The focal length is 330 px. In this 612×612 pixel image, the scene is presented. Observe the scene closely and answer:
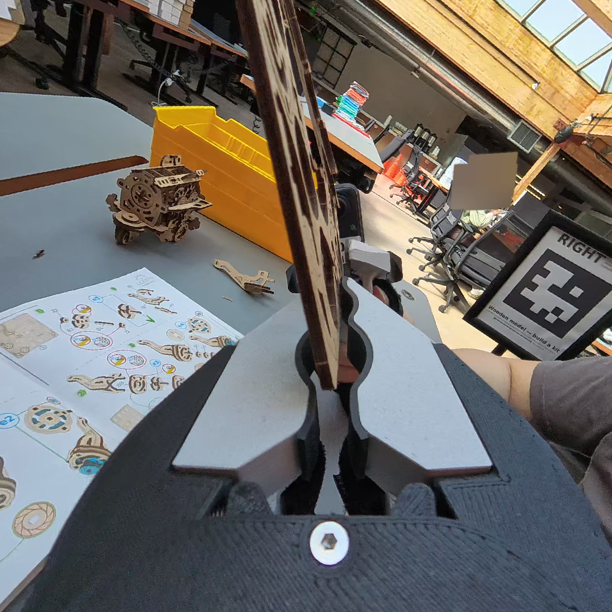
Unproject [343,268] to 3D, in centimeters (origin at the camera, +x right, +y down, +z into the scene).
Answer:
(2.0, -1.8, 16.4)

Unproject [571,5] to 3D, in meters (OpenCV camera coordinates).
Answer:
(3.932, -4.412, 4.553)

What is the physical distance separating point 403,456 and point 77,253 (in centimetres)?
36.2

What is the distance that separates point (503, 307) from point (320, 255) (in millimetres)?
814

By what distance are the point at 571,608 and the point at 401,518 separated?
0.024 meters

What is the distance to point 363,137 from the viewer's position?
8.901ft

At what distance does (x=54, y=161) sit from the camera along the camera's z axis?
0.434m

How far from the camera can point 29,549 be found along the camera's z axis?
6.27 inches

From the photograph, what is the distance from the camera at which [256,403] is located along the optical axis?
3.12 inches

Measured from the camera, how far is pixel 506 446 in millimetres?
63

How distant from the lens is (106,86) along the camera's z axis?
317.4cm

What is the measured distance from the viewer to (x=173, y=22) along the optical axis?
2.792 metres

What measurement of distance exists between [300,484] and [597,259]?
0.752 m

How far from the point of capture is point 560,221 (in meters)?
0.642

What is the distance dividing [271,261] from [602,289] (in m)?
0.686

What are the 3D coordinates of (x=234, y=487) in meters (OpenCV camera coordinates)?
(-0.013, 0.034, 0.063)

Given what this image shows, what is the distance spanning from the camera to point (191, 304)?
35.3 centimetres
